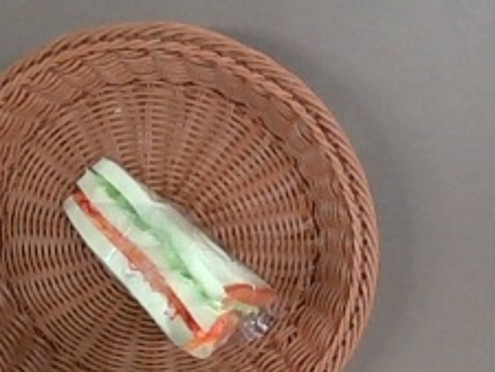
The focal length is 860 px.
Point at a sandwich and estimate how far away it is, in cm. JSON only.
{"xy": [170, 258], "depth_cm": 50.7}
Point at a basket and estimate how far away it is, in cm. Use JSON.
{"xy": [23, 344], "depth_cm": 59.2}
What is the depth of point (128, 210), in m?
0.533
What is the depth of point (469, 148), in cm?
58.7
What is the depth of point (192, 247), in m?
0.508
